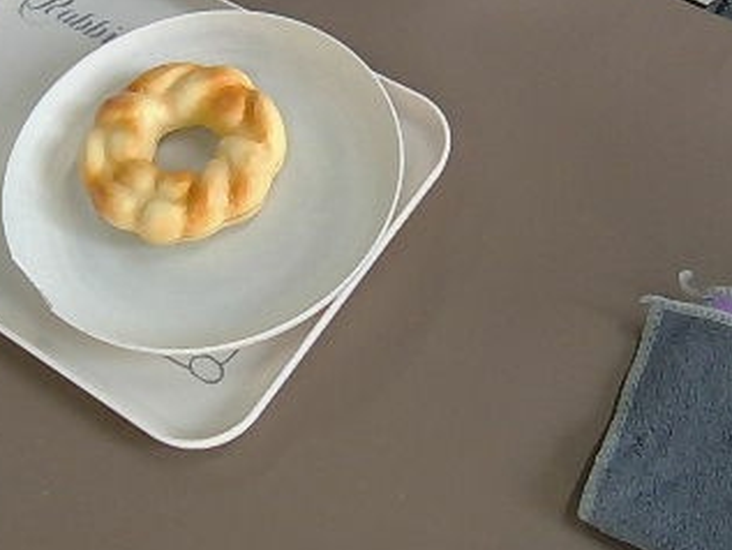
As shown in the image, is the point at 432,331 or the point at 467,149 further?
the point at 467,149

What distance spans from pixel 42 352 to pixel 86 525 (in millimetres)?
86

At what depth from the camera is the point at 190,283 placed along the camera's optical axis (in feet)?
1.699

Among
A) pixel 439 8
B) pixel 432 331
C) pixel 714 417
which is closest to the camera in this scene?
pixel 714 417

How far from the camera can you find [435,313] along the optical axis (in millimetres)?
504

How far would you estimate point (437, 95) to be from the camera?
0.563m

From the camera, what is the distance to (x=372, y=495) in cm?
46.4

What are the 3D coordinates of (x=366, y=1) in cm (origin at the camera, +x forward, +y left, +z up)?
(59.8, 0.0, 15.2)

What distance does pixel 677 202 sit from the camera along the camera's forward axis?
52.1 cm

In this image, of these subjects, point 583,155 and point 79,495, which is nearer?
point 79,495

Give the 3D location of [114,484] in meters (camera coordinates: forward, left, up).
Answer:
(0.477, 0.114, -0.094)

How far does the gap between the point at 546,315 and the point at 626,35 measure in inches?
6.72

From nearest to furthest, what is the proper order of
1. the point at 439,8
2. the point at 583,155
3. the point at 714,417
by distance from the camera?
the point at 714,417 → the point at 583,155 → the point at 439,8

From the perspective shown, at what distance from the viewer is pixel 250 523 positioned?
46.3cm

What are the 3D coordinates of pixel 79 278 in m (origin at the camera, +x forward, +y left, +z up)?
(0.524, 0.141, -0.002)

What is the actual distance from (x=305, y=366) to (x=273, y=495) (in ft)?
0.207

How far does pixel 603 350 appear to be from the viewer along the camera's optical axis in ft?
1.599

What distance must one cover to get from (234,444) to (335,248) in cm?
10.5

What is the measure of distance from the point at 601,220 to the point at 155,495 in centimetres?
24.7

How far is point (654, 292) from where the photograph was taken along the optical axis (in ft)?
1.637

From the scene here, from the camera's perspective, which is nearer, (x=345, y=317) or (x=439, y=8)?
(x=345, y=317)

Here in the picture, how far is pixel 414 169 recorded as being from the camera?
1.755ft

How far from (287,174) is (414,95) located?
0.251 ft
